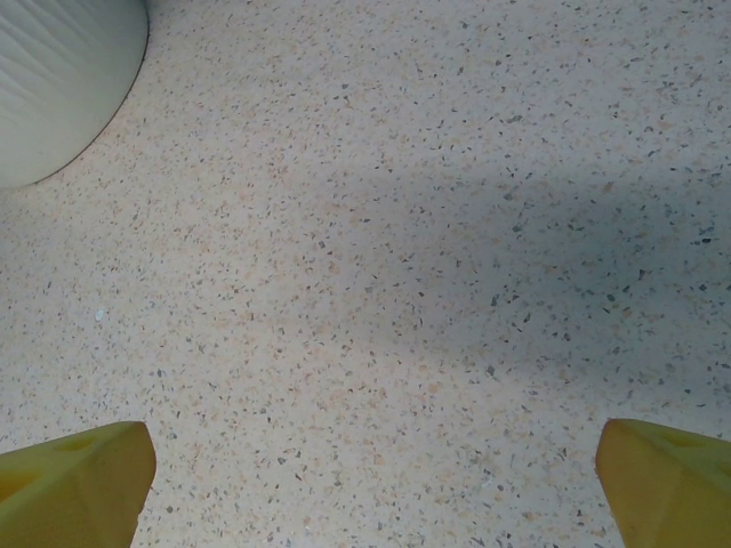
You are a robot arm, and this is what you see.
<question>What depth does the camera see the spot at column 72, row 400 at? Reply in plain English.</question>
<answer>The camera is 281mm from the spot at column 72, row 400.</answer>
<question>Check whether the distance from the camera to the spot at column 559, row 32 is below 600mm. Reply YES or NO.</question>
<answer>YES.</answer>
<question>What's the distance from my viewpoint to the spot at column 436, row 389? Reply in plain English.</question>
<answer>Approximately 202mm.</answer>
